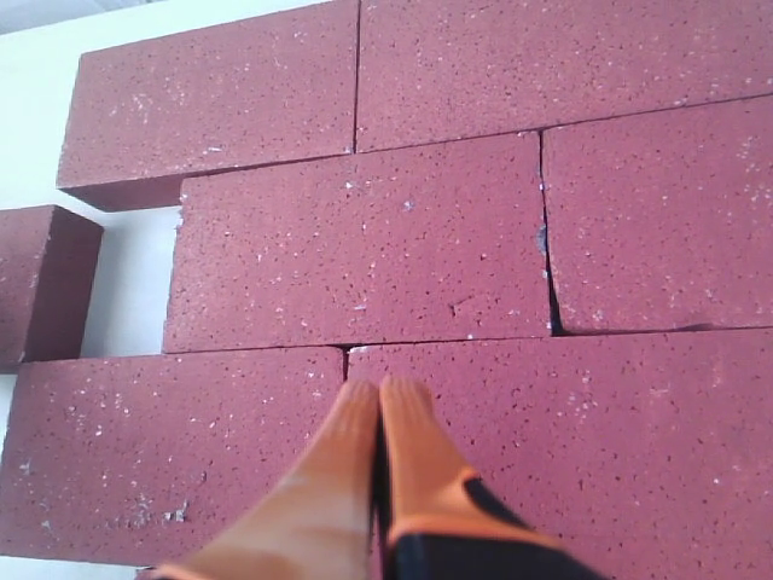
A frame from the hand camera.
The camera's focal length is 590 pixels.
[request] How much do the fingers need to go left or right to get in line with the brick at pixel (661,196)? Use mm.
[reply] right 144 mm
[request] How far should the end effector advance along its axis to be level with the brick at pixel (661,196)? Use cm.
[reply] 19.7 cm
